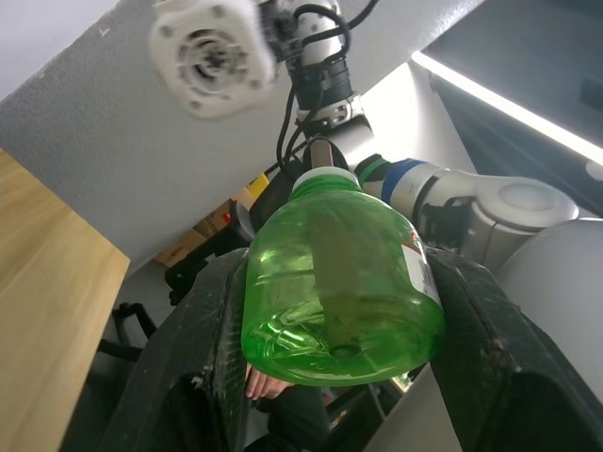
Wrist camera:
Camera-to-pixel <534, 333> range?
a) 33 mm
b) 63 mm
b)

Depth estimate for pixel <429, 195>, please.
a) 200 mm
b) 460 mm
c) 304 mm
c)

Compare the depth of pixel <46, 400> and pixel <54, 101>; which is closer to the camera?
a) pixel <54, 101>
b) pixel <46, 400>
b)

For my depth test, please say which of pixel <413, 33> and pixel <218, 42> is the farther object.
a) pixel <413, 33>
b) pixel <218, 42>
a)

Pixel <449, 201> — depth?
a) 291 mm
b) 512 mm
a)

